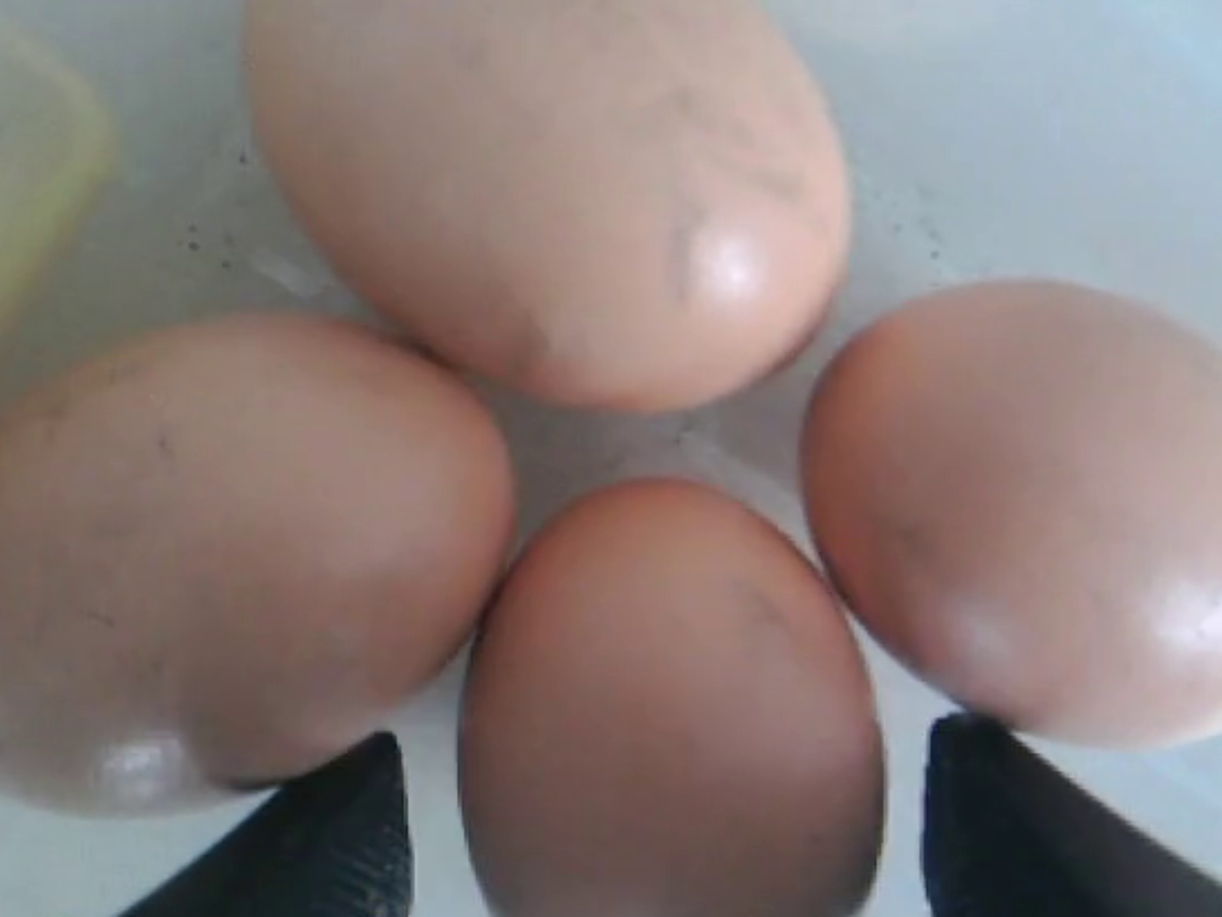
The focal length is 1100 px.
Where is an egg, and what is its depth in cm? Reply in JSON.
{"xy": [1072, 516], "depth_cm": 10.0}
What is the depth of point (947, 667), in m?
0.106
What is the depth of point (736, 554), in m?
0.108
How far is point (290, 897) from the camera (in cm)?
8.7
